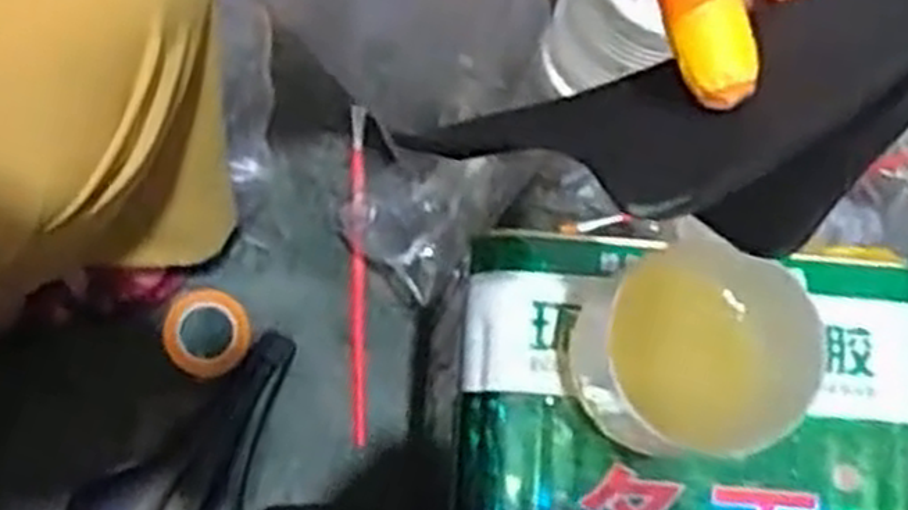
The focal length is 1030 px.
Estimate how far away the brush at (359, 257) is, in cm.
75.6
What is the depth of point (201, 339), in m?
0.735
